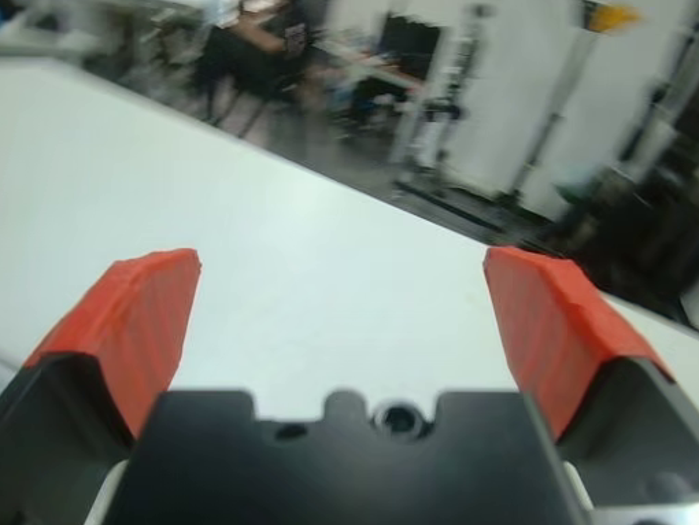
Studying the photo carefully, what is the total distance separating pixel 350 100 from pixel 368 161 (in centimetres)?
72.8

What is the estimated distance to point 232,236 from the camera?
43.3 cm

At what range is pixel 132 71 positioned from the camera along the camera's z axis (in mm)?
2835

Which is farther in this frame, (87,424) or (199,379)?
(199,379)

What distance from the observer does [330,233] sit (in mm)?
517

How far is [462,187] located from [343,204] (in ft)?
9.493

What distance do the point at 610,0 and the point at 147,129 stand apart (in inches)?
122.70

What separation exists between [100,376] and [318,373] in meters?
0.238

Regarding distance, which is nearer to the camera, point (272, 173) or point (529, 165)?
point (272, 173)

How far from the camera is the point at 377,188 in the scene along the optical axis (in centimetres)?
296.7

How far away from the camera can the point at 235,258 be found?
0.399 meters

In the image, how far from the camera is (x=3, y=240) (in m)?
0.316

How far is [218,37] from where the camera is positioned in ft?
8.050

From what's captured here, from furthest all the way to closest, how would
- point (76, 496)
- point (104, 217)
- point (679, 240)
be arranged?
point (679, 240) > point (104, 217) > point (76, 496)

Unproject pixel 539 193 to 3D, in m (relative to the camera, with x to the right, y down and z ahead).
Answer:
(1.416, -0.506, 3.142)

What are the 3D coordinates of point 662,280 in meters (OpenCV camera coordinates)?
(1.610, 0.094, 2.131)

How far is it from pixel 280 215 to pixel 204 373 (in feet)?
0.932

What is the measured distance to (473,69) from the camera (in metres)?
3.006

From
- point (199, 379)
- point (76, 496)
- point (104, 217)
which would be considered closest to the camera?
point (76, 496)

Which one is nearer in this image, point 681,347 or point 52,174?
point 52,174

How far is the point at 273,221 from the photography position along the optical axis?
49.5 centimetres

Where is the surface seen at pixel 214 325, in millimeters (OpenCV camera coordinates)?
(-104, 48, 309)

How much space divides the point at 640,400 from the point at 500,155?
3380mm
